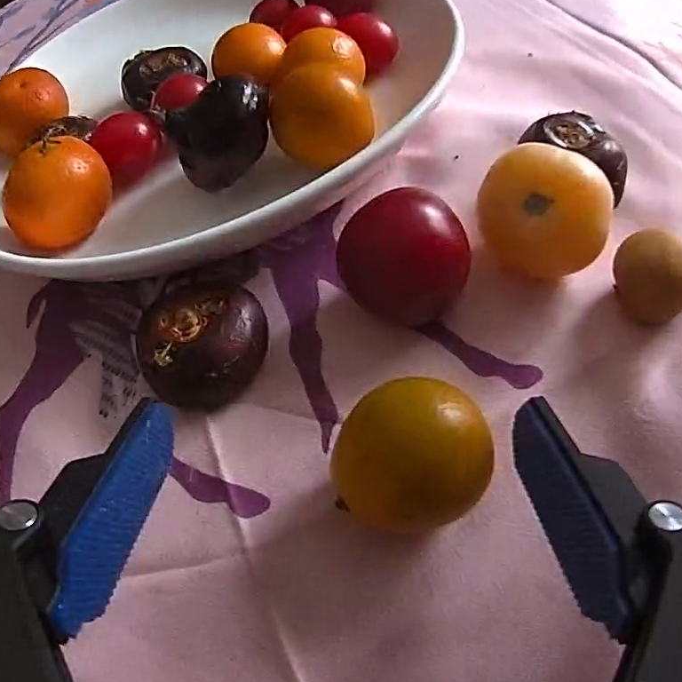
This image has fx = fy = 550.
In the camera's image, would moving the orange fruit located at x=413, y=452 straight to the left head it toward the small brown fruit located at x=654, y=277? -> No.
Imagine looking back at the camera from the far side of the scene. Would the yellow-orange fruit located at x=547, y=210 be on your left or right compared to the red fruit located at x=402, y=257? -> Left.
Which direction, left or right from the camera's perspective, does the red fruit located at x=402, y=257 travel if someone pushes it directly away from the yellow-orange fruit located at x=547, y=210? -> Left.
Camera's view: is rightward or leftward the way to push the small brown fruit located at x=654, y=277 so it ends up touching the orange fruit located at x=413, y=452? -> Leftward.
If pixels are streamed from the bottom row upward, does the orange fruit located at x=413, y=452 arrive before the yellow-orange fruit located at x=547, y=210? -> Yes.
